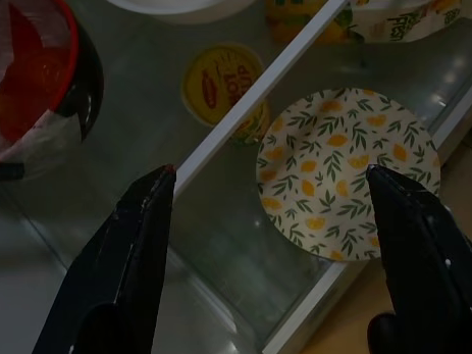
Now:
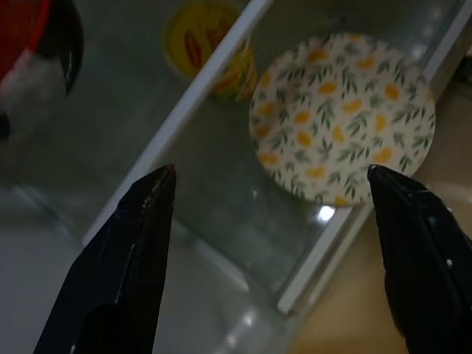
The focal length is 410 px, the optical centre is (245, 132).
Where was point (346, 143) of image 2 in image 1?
[348, 198]
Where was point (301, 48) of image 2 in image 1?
[315, 98]
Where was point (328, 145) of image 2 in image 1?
[331, 198]
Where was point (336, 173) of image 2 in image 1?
[336, 228]
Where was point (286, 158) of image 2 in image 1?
[289, 205]
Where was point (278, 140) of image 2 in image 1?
[283, 186]
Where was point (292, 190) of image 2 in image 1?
[290, 237]
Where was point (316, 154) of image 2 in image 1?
[318, 205]
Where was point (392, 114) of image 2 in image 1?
hidden
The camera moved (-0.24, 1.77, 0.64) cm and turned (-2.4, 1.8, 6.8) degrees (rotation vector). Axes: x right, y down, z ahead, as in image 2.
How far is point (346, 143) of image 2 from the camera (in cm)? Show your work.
Match in image 1: (348, 198)
Lens distortion: small
Corrected for the turn = (348, 198) rotated by (2.4, -1.8, -6.8) degrees = (340, 168)
Shift in y = 168 - 143 = 25 px
Pixels from centre = 168 - 132 = 36 px
Depth = (focal length × move down - pixels from centre × move ahead) / shift = (410 × 1.77 - 36 × 0.64) / 25 = (725.7 - 23.04) / 25 = 702.66 / 25 = 28.1 cm
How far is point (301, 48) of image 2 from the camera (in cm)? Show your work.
Match in image 1: (315, 98)
Lens distortion: small
Corrected for the turn = (315, 98) rotated by (2.4, -1.8, -6.8) degrees = (297, 74)
Shift in y = 74 - 48 = 26 px
Pixels from centre = 74 - 132 = -58 px
Depth = (focal length × move down - pixels from centre × move ahead) / shift = (410 × 1.77 - (-58) × 0.64) / 26 = (725.7 - (-37.12)) / 26 = 762.82 / 26 = 29.3 cm
